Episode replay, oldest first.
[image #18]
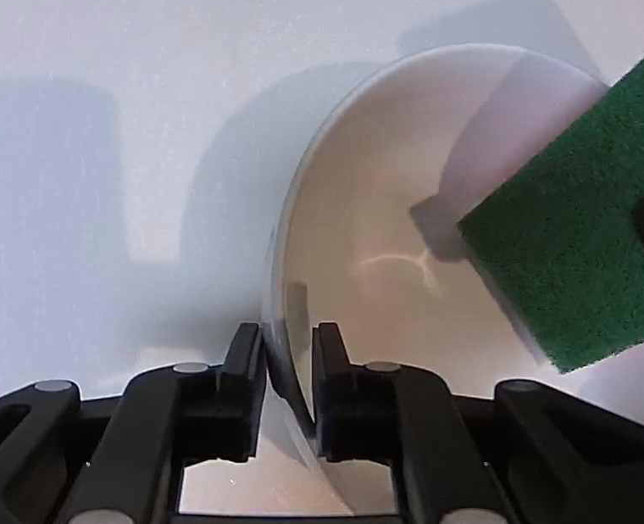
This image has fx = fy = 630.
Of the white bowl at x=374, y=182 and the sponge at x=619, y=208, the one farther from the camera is the white bowl.
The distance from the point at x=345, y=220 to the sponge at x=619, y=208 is 7.7 cm.
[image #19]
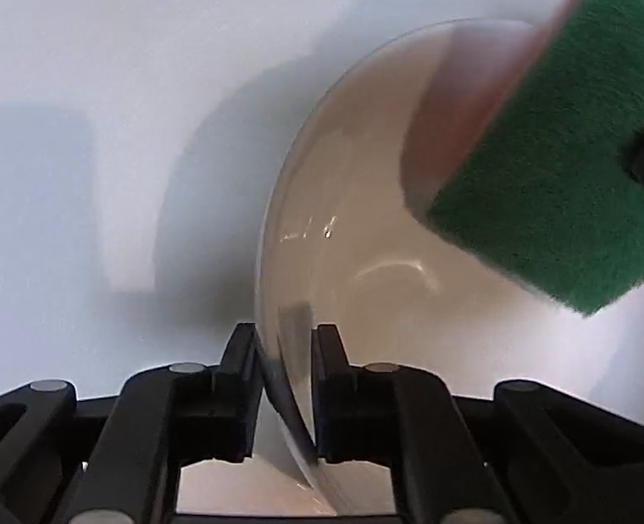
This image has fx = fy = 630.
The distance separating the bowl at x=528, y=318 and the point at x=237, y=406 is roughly 13.3 cm.
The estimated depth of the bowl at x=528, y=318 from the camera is 20.4 cm.
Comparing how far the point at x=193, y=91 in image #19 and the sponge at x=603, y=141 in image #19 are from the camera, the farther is the point at x=193, y=91 in image #19.
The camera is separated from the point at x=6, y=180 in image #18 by 17.1 cm.
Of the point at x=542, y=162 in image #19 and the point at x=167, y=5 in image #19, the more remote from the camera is the point at x=167, y=5 in image #19.
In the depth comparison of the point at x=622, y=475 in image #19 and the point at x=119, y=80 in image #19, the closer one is the point at x=622, y=475 in image #19.
